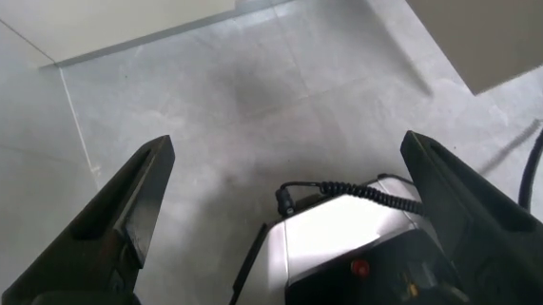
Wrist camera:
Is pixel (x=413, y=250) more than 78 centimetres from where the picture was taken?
nope
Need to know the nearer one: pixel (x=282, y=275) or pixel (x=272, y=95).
pixel (x=282, y=275)
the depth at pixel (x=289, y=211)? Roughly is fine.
52 centimetres
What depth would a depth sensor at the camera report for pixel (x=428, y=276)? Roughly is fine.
50 centimetres
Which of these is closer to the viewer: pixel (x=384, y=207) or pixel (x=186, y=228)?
pixel (x=384, y=207)
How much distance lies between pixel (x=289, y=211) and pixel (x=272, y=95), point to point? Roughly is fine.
33 centimetres
